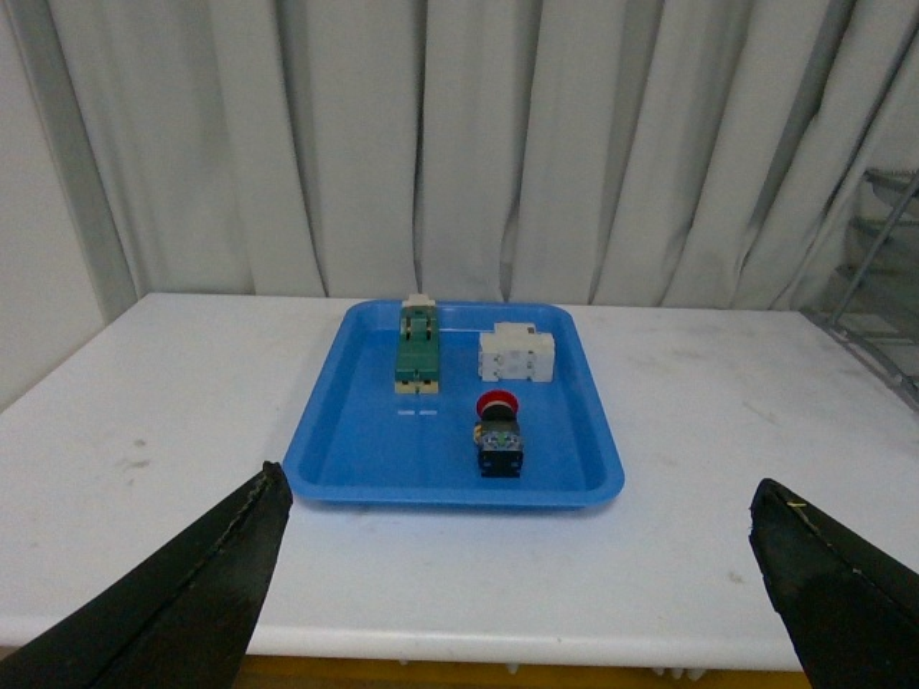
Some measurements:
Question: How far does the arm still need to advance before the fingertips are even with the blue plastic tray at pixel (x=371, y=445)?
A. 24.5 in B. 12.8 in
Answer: B. 12.8 in

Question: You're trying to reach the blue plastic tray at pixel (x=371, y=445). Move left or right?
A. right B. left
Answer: B. left

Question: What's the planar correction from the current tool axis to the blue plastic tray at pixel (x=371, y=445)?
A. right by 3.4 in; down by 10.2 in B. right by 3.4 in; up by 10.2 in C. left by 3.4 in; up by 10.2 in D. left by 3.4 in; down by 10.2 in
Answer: D. left by 3.4 in; down by 10.2 in

